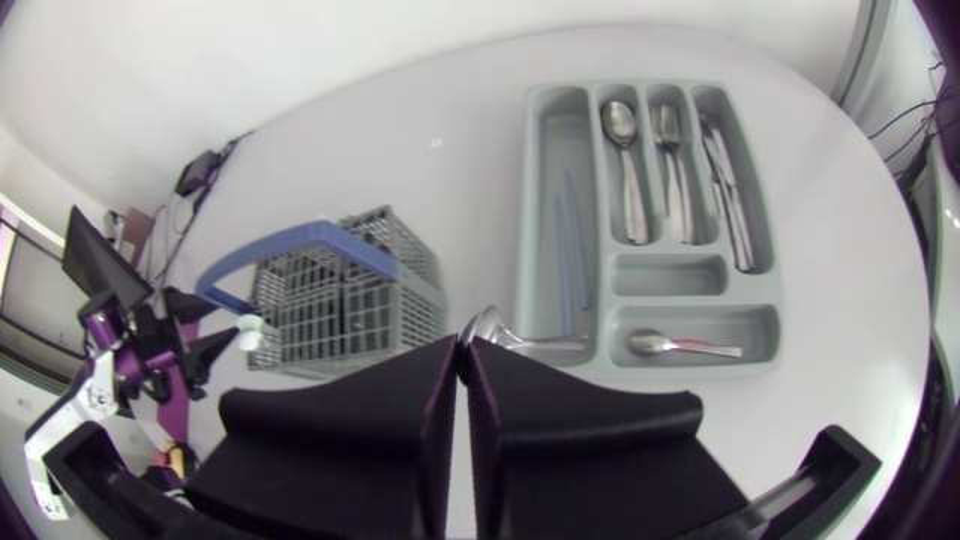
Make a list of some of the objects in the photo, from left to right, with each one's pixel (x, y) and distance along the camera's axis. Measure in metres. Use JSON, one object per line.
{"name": "gray cutlery basket", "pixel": [350, 296], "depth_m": 0.303}
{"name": "silver fork", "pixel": [665, 119], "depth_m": 0.369}
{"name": "gray cutlery tray", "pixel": [671, 287], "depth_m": 0.305}
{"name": "silver knife", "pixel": [723, 192], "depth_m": 0.314}
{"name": "silver knife", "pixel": [740, 219], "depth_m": 0.297}

